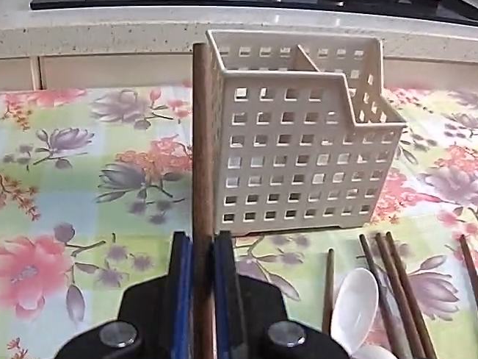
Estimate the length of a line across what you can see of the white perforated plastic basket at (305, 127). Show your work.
Real span ~ 16.0 cm
Edge pixels: (302, 34), (310, 228)
Span in pixels = sqrt((310 - 302)**2 + (228 - 34)**2) = 194 px
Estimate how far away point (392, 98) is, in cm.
61.0
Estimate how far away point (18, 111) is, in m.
0.527
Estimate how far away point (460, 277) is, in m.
0.326
